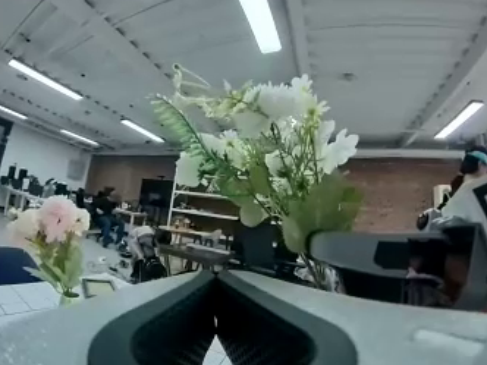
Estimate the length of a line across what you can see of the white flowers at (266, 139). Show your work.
True size: about 16.9 cm
Opposite edges: (231, 201), (304, 75)
Size in the image = sqrt((304 - 231)^2 + (201 - 75)^2) = 146 px
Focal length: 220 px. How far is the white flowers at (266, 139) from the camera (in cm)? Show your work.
Depth = focal length * true size / size in the image = 220 * 16.9 / 146 = 25.5 cm
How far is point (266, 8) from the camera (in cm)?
146.0
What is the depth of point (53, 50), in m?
2.499
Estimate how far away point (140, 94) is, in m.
3.733
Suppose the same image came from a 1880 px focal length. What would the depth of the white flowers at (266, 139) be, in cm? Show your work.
Depth = focal length * true size / size in the image = 1880 * 16.9 / 146 = 217.6 cm
